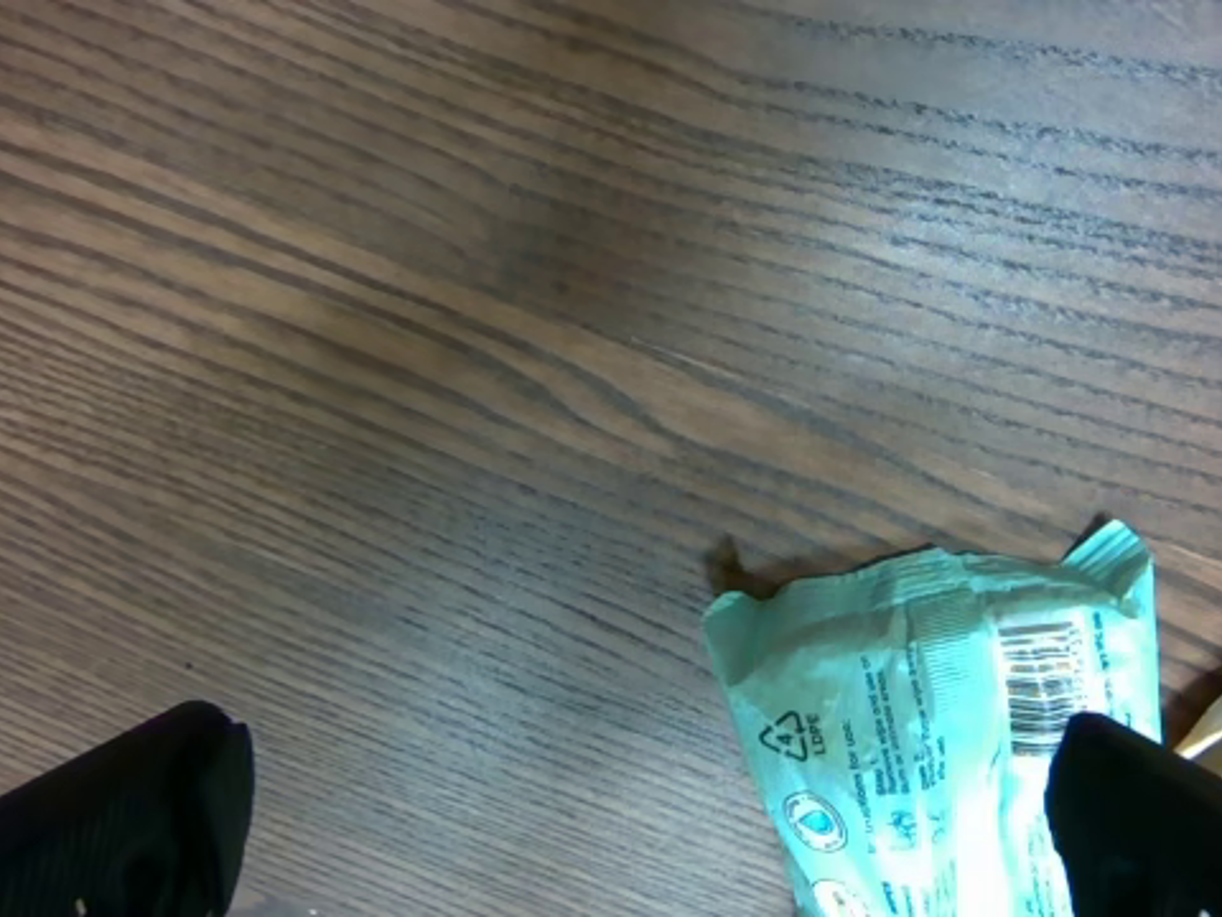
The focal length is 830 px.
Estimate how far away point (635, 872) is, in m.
0.191
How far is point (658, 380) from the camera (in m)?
0.158
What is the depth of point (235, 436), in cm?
17.2
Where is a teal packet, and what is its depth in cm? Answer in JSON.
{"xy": [912, 671], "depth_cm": 14.6}
